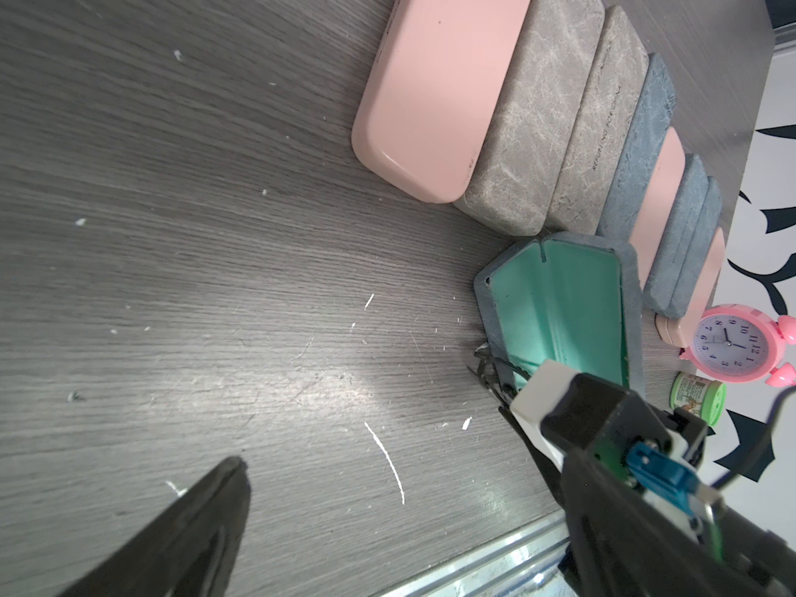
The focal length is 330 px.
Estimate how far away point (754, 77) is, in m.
0.54
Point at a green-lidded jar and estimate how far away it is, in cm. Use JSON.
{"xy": [699, 394], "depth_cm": 51.1}
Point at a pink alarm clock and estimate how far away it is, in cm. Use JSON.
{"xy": [739, 343], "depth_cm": 48.3}
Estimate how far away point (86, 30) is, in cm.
11.9
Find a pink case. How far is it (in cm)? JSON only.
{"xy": [430, 96], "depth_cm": 16.4}
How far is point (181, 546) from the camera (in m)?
0.07
